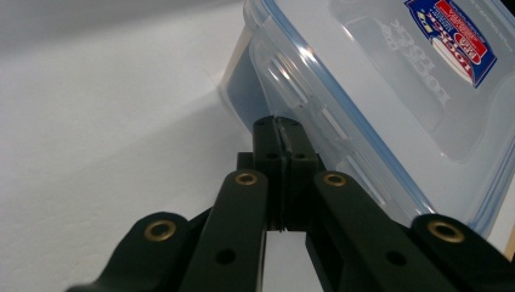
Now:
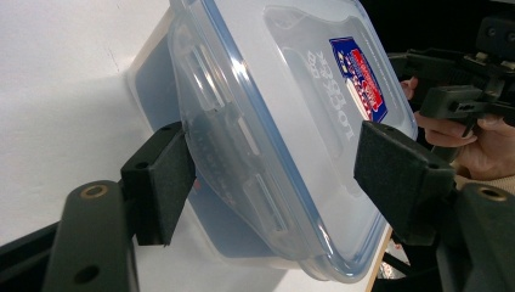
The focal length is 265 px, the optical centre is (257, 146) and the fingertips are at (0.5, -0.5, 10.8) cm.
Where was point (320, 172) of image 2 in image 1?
[412, 144]
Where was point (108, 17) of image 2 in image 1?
[199, 44]
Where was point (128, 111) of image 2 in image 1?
[227, 118]
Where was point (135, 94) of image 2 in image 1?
[229, 103]
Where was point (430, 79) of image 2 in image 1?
out of view
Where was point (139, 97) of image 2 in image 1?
[233, 106]
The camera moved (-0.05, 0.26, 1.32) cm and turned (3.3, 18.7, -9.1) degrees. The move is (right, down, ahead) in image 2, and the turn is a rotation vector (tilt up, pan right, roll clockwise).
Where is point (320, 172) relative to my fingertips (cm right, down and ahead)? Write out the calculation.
In image 1: (412, 144)
Lens distortion: small, but the point shifts too little to triangulate reliably
Estimated depth ≈ 10.4 cm
Right of the camera = (x − centre x) × depth / focal length = (320 − 257) × 10.4 / 265 = 2.5 cm
Down from the camera = (y − centre y) × depth / focal length = (172 − 146) × 10.4 / 265 = 1.0 cm
From the fingertips = (right, down, depth) − fingertips = (2.5, 1.0, 10.4) − (0.5, -0.5, 10.8) = (2.0, 1.5, -0.4) cm
If I closed now, would that point be between the fingertips? maybe
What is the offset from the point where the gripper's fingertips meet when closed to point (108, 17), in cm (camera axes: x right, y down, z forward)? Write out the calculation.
In image 1: (199, 44)
Lens distortion: small
Without the rotation = (199, 44) rotated by (-3.3, -18.7, 9.1) degrees = (119, 34)
Shift in y = 34 − 17 = 17 px
Pixels from centre = 34 − 146 = -112 px
Depth = (focal length × move down − pixels from centre × move ahead) / shift = (265 × 0.26 − (-112) × 1.32) / 17 = (68.9 − (-147.84)) / 17 = 216.74 / 17 = 12.7 cm
Right of the camera = (x − centre x) × depth / focal length = (108 − 257) × 12.7 / 265 = -7.1 cm
Down from the camera = (y − centre y) × depth / focal length = (17 − 146) × 12.7 / 265 = -6.2 cm
From the fingertips = (right, down, depth) − fingertips = (-7.1, -6.2, 12.7) − (0.5, -0.5, 10.8) = (-7.6, -5.7, 1.9) cm
If I closed now, would that point be between the fingertips? no
